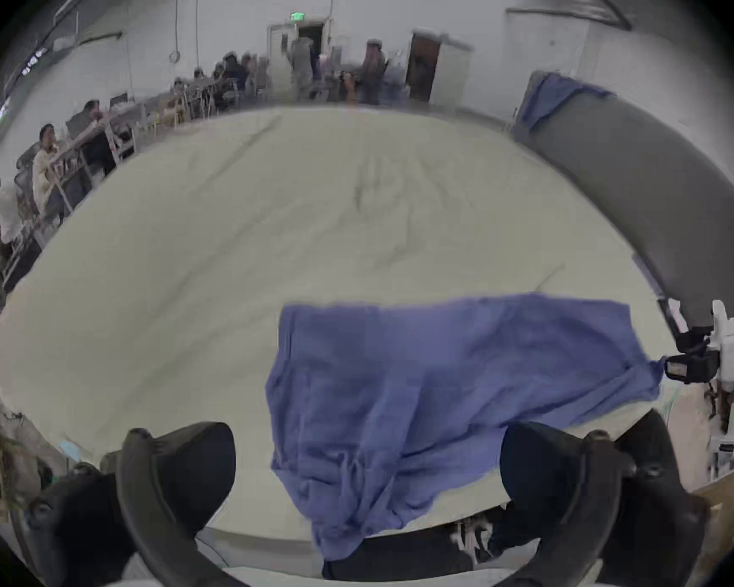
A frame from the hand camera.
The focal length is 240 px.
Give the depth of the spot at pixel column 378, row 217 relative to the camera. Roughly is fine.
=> Roughly 35 centimetres
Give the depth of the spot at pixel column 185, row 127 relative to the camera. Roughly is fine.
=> Roughly 79 centimetres
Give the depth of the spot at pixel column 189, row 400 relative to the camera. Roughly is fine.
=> Roughly 17 centimetres
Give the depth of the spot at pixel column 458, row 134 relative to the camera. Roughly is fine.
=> Roughly 84 centimetres
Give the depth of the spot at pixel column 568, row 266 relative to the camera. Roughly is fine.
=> Roughly 36 centimetres
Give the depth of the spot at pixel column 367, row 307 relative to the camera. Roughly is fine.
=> Roughly 25 centimetres
